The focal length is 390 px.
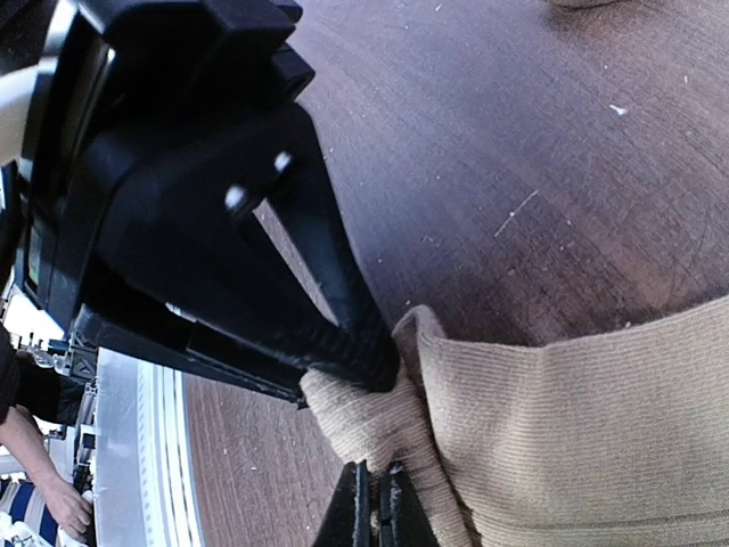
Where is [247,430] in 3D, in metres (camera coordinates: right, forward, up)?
(-0.060, 0.174, -0.079)

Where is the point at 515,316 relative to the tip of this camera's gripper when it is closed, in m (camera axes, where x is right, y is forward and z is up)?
(0.037, 0.005, 0.043)

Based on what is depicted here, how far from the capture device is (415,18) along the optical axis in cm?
17.4

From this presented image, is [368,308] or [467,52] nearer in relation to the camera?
[368,308]

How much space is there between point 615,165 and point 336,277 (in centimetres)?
8.1

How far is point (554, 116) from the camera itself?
10.3cm

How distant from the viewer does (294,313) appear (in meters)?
0.076

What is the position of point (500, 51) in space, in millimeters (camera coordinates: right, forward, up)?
(50, 125, 83)

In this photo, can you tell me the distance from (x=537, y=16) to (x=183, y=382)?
0.302 m

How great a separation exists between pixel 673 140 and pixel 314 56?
0.249 meters

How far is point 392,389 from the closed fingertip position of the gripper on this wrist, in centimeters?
2.5

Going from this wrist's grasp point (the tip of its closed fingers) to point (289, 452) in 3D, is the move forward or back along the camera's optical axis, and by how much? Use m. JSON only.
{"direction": "forward", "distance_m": 0.054}

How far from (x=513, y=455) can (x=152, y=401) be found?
319mm

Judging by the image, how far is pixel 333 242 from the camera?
10.0cm

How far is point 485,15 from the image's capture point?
137 millimetres

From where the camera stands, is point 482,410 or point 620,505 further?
point 482,410

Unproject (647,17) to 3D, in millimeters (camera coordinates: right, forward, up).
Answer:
(89, 83, 81)

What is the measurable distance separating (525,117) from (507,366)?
7.7 cm

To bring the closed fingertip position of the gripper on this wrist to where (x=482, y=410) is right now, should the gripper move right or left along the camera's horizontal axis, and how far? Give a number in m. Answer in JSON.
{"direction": "right", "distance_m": 0.026}

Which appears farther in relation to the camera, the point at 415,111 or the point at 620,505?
the point at 415,111

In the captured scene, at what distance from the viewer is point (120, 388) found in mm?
427

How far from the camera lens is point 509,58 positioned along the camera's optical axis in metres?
0.121

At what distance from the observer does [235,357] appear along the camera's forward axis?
0.094 m

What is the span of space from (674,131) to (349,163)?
0.443ft

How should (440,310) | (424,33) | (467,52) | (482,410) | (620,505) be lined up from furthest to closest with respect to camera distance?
(424,33) > (467,52) > (440,310) > (482,410) > (620,505)

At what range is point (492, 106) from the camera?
4.79 inches

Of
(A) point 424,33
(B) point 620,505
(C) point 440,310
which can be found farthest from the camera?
(A) point 424,33
